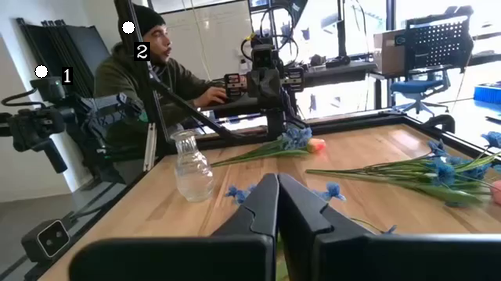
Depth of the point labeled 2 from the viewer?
2.2 feet
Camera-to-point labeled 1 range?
8.3 feet
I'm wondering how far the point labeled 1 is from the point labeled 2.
8.6 feet
